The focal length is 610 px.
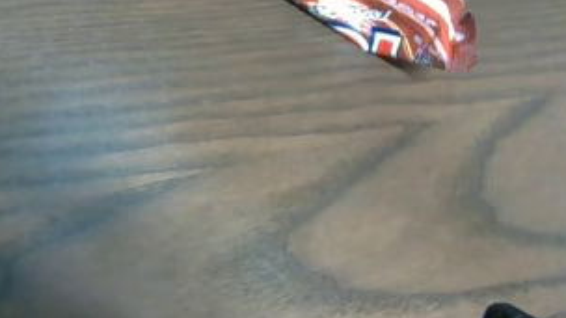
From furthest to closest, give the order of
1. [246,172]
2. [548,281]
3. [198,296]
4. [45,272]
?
[548,281]
[246,172]
[198,296]
[45,272]

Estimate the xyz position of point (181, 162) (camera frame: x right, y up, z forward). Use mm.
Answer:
(-38, -1, 221)

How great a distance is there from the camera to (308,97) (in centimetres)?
26.2

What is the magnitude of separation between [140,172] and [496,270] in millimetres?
151

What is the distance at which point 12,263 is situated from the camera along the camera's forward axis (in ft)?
0.585

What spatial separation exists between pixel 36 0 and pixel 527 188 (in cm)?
22.9

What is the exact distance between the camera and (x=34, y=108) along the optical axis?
0.666ft

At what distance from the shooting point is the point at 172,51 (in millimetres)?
240

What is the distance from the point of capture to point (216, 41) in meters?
0.253

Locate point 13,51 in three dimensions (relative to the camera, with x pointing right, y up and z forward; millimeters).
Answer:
(-99, 40, 208)

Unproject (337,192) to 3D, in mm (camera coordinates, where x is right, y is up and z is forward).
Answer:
(20, -13, 247)

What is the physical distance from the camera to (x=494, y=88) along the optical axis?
31.7cm

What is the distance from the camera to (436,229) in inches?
10.28

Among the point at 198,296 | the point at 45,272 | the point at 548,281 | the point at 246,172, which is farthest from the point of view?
the point at 548,281

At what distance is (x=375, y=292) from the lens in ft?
0.771

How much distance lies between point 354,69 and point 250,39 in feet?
0.167

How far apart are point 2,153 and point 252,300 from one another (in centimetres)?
9.9

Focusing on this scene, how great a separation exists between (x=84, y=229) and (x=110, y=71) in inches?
2.54

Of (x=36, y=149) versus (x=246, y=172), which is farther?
(x=246, y=172)

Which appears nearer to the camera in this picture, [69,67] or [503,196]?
[69,67]

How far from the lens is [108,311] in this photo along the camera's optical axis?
0.186 m
